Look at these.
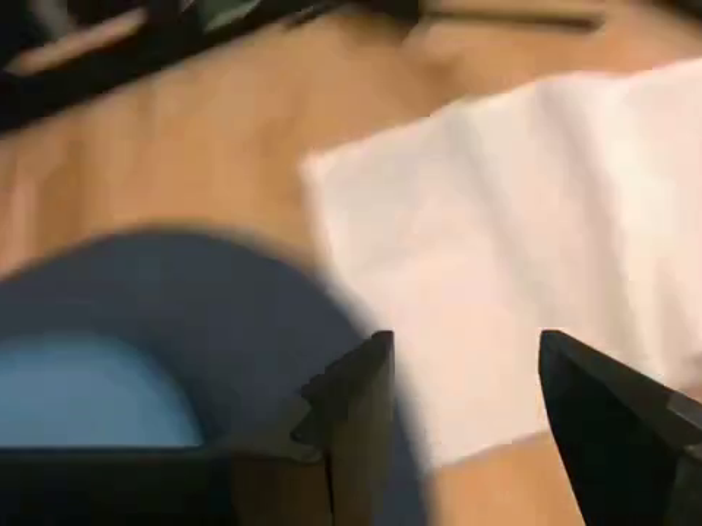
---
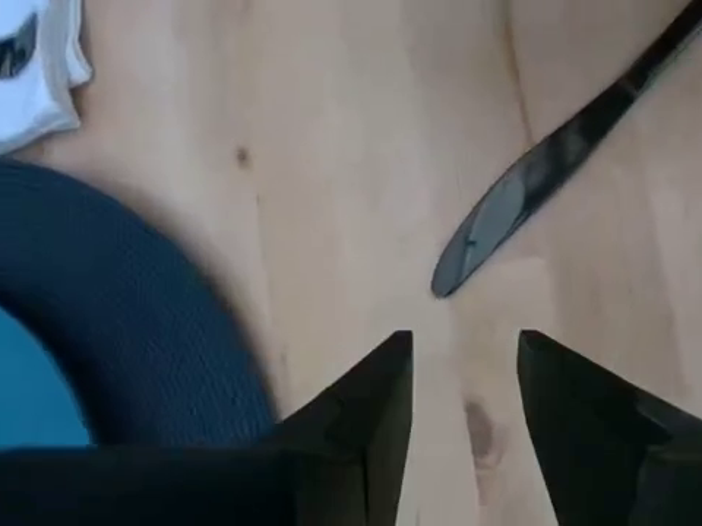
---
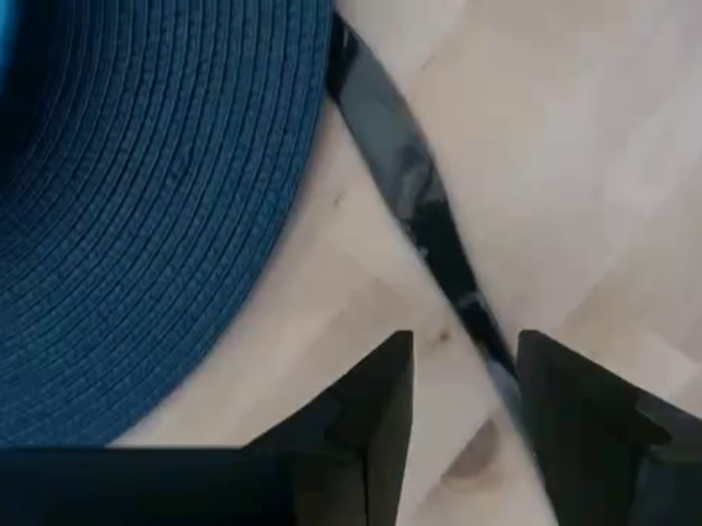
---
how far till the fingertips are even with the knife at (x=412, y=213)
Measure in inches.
~2.3 inches
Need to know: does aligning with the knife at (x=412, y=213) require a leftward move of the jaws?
yes
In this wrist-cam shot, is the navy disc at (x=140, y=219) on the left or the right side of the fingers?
left
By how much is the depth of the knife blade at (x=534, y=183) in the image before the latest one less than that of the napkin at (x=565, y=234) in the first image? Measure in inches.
2.8 inches
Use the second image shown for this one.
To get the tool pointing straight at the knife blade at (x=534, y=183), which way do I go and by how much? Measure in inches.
right by 1.5 inches, up by 0.7 inches
